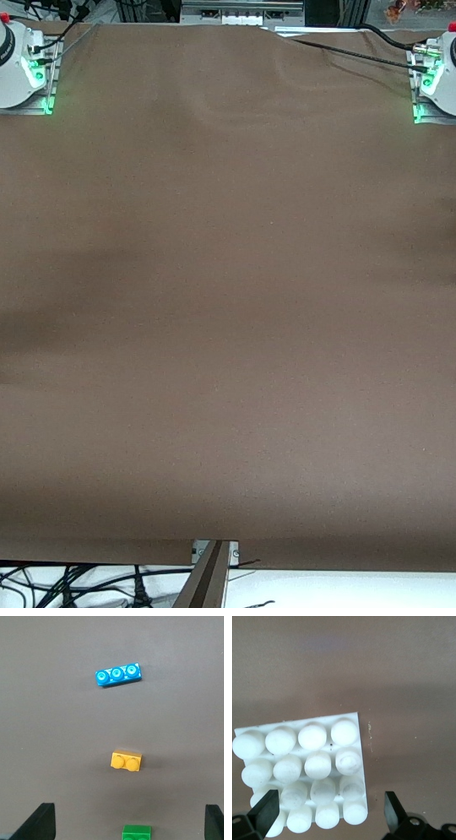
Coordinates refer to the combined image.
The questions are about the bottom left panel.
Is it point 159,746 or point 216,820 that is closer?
point 216,820

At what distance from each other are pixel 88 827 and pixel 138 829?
121 millimetres

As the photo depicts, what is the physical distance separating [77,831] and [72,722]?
260mm

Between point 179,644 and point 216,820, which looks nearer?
point 216,820

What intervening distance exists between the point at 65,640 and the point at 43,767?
29.9 centimetres

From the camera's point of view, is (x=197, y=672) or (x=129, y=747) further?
(x=129, y=747)

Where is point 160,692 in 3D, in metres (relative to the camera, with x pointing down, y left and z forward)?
(-0.081, -0.111, 0.563)

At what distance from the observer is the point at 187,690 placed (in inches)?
21.75

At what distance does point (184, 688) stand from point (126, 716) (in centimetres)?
14.7

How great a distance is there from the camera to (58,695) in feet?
1.977

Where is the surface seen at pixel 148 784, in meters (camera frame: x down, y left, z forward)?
(0.131, -0.085, 0.592)

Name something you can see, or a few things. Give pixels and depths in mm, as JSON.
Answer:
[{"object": "yellow block", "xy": [127, 761], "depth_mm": 548}, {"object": "blue three-stud brick", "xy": [118, 674], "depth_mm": 531}, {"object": "green two-stud brick", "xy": [137, 838], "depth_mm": 563}]

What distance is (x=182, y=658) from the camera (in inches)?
21.50

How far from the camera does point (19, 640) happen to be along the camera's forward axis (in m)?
0.603

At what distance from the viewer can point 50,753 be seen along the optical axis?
622 mm

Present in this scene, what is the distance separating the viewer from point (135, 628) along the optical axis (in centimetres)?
55.6

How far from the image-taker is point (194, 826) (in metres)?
0.584

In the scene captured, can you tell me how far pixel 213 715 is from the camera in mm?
549
